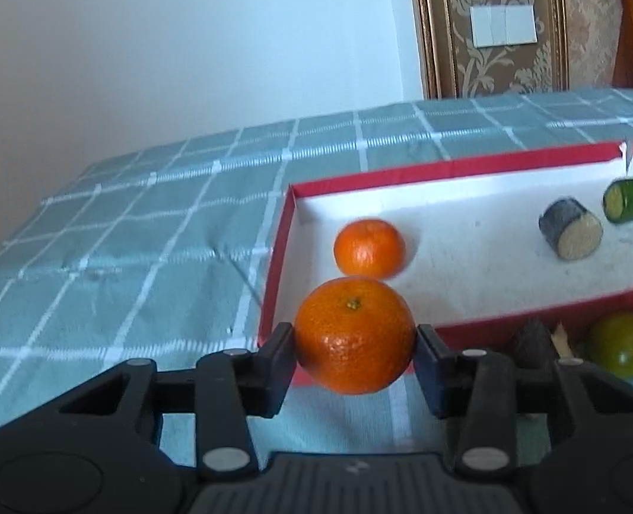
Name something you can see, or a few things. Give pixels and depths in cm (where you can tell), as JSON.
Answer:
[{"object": "orange", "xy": [355, 335], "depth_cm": 13.4}, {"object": "red tray", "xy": [606, 293]}]

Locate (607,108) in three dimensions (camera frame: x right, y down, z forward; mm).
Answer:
(415, -209, 509)

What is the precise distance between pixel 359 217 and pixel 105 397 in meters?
0.289

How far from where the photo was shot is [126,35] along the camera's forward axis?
28.85 inches

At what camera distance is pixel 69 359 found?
26.6 cm

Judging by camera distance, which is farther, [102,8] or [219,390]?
[102,8]

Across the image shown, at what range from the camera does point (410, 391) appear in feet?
0.676

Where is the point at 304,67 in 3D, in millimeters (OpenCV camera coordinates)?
(-29, -382, 842)

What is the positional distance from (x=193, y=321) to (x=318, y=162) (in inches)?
10.48

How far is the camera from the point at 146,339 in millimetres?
274

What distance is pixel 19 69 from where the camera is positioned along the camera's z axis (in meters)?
0.701

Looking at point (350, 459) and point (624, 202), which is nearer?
point (350, 459)

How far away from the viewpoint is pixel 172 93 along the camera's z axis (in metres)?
0.813

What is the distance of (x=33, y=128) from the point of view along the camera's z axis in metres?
0.767

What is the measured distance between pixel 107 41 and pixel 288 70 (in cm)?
38.0

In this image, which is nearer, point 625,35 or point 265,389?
point 265,389

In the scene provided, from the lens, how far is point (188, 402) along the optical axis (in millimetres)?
99

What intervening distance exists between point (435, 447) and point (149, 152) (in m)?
0.648
